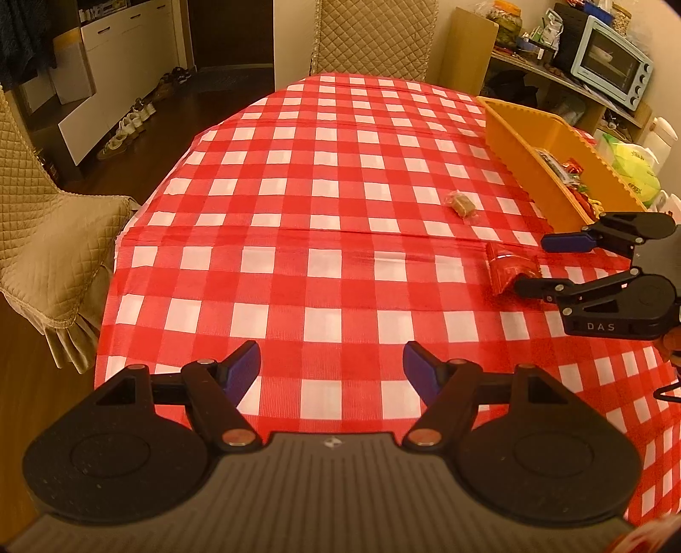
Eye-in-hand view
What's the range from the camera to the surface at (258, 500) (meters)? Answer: 0.042
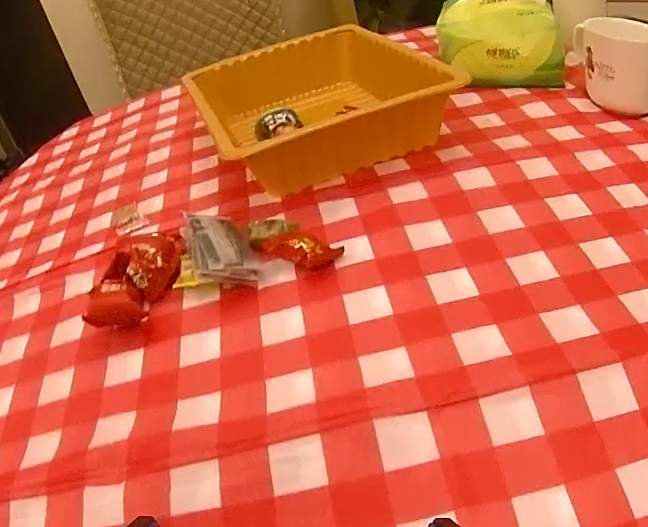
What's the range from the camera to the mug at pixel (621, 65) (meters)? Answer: 0.473
